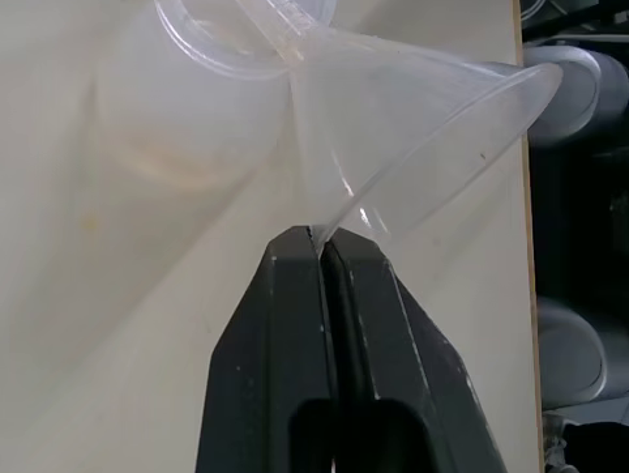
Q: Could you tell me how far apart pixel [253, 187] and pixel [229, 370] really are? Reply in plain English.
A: The direct distance between pixel [253, 187] and pixel [229, 370] works out to 19.7 centimetres.
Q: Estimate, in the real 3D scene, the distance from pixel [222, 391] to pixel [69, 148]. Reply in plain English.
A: A straight line from pixel [222, 391] to pixel [69, 148] would be 20.4 centimetres long.
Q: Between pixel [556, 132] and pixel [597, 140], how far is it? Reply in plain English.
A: A string stretched from pixel [597, 140] to pixel [556, 132] would measure 4.3 centimetres.
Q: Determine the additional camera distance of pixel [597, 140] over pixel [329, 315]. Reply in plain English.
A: From the camera, pixel [597, 140] is more distant than pixel [329, 315] by 50.4 centimetres.
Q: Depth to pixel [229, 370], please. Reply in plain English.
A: Pixel [229, 370] appears at a camera distance of 6.4 centimetres.
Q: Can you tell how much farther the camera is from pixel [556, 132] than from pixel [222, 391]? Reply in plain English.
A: Pixel [556, 132] is farther from the camera than pixel [222, 391] by 51.9 centimetres.
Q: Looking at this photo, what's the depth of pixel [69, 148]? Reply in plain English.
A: From where the picture was taken, pixel [69, 148] is about 22.8 centimetres away.
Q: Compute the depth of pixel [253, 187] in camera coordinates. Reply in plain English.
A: The camera sees pixel [253, 187] at a depth of 25.6 centimetres.
